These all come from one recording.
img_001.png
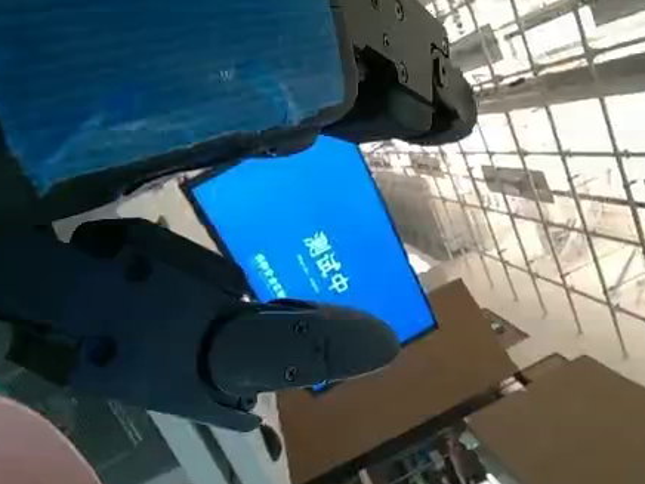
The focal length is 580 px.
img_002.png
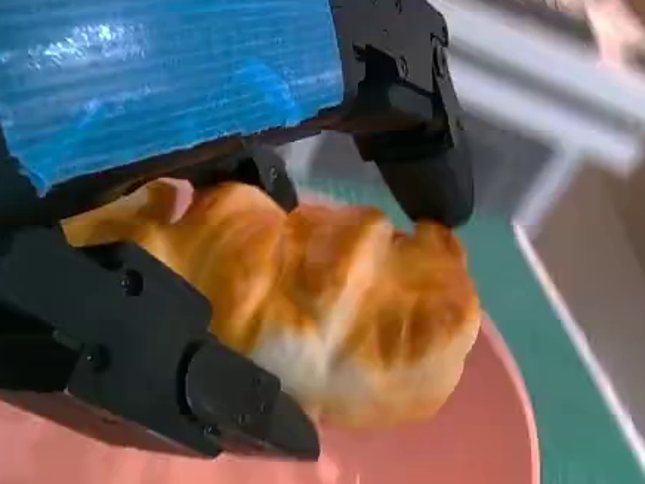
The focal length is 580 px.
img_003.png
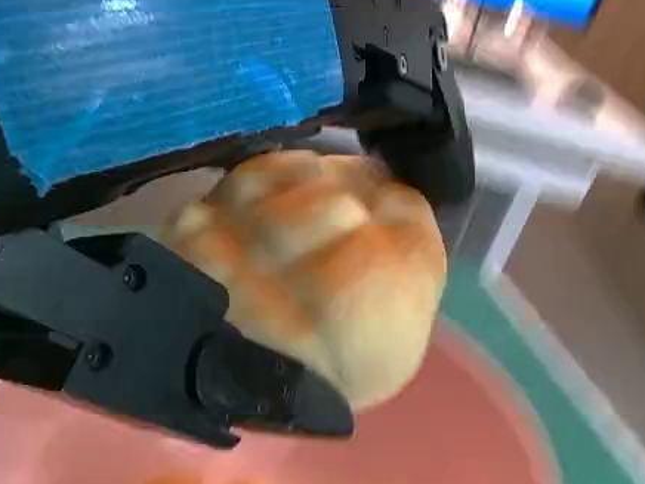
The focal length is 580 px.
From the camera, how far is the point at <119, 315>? 0.08 m
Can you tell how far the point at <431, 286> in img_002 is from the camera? 0.13 m
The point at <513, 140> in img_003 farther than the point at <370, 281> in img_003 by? 0.93 m
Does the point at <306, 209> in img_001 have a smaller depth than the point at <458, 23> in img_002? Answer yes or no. no
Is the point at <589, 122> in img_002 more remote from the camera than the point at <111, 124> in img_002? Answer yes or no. yes
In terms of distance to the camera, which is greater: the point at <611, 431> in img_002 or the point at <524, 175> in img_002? the point at <524, 175> in img_002
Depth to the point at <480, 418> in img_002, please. 0.21 m
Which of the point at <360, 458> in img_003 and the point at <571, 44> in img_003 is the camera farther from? the point at <571, 44> in img_003
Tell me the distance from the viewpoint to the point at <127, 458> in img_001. 1.42 m
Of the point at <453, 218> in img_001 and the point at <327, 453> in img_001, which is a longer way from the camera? the point at <453, 218> in img_001
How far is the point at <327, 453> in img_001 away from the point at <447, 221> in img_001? 2.80 m
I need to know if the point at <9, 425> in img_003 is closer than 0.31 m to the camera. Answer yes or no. yes
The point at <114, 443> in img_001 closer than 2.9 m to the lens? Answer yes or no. yes
